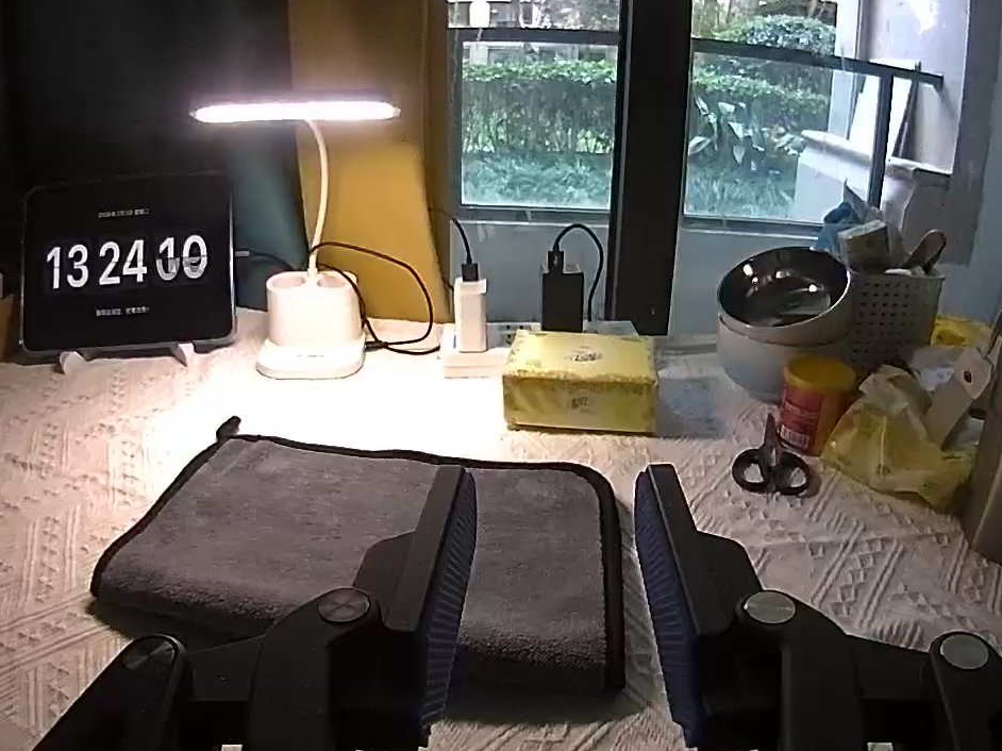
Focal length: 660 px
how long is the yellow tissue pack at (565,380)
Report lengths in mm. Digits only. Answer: 116
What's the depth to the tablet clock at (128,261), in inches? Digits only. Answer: 22.4
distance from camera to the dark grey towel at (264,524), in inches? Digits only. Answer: 14.4
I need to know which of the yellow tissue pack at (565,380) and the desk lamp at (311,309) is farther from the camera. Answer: desk lamp
